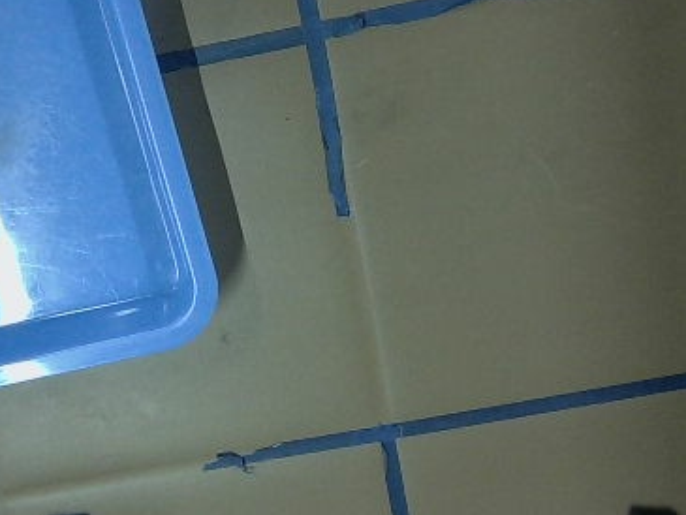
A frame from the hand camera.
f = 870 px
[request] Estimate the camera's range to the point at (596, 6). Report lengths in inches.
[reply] 17.9 inches
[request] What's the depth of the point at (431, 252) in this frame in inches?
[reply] 19.5 inches
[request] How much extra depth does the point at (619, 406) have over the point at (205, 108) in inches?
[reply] 2.8 inches
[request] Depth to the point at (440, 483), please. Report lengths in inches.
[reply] 21.5 inches
